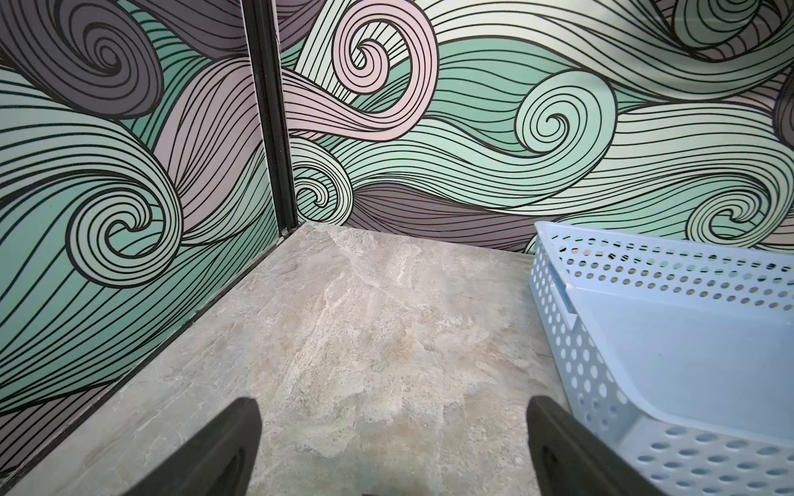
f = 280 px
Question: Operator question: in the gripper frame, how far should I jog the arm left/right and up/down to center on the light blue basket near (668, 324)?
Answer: right by 0.331 m, down by 0.134 m

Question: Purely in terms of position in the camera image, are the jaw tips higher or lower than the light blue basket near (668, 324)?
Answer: lower

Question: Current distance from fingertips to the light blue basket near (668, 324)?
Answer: approx. 0.408 m

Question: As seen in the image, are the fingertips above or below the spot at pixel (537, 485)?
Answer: above

